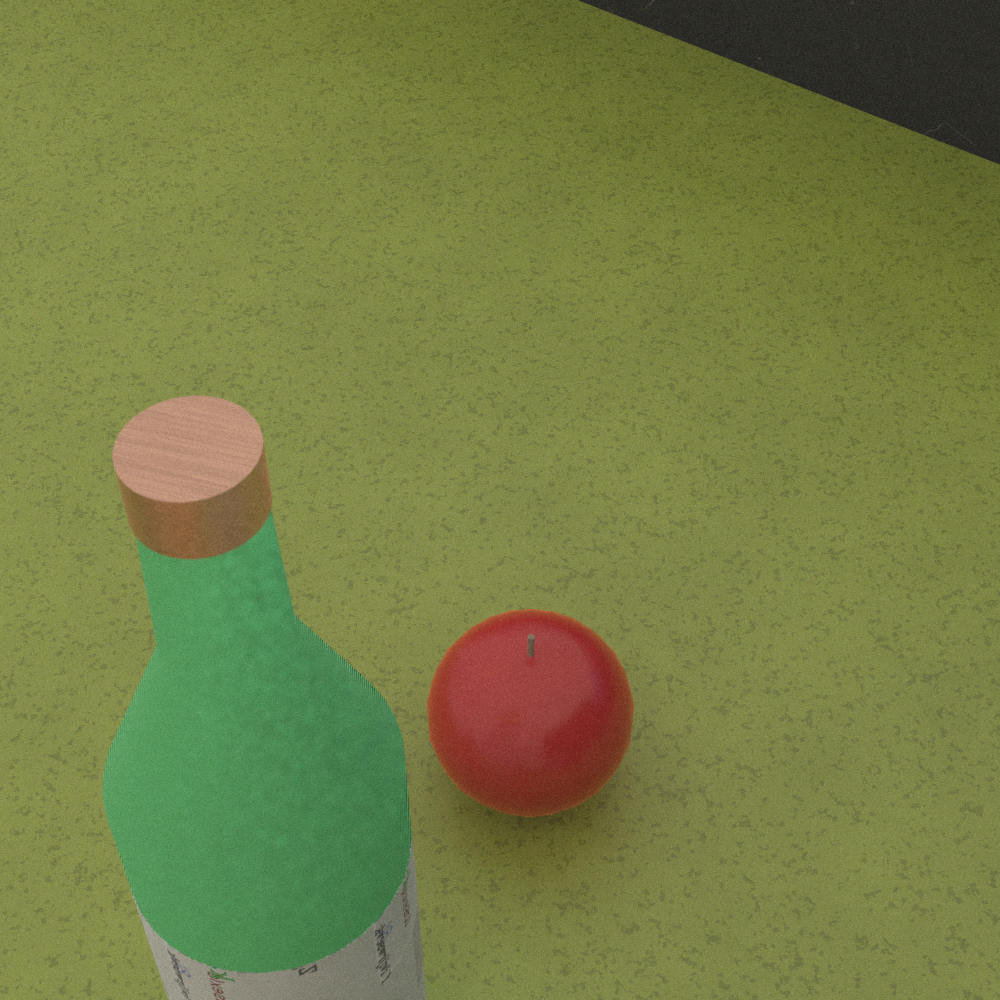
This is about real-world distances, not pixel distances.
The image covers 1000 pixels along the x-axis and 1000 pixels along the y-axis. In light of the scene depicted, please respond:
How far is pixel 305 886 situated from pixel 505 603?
0.30 meters

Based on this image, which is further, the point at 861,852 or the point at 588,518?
the point at 588,518

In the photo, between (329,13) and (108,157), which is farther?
(329,13)

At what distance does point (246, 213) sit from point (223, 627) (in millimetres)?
555

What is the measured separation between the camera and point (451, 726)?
0.58 metres

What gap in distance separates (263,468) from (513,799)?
281 mm

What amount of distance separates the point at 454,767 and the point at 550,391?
242 millimetres

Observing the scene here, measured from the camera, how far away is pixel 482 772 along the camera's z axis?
1.894 ft

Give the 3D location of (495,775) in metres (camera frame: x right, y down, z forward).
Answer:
(-0.002, 0.097, 0.576)

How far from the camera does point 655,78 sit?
950 millimetres

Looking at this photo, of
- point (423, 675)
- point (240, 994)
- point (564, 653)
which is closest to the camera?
point (240, 994)

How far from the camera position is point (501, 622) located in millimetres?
596

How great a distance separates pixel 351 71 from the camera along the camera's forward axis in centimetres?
95.7

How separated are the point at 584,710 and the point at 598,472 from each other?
18.6cm

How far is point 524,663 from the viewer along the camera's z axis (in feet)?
1.90

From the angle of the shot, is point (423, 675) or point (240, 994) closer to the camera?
point (240, 994)

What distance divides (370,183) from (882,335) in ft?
0.94

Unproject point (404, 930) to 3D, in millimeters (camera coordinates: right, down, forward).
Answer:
(-26, 118, 447)

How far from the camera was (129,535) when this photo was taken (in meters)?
0.71

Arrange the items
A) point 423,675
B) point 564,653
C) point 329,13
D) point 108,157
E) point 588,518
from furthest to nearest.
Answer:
point 329,13 > point 108,157 > point 588,518 > point 423,675 > point 564,653

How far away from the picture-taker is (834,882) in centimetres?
59.7

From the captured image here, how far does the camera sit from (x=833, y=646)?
0.67 m

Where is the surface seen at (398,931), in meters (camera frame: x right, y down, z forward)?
(-0.027, 0.116, 0.442)
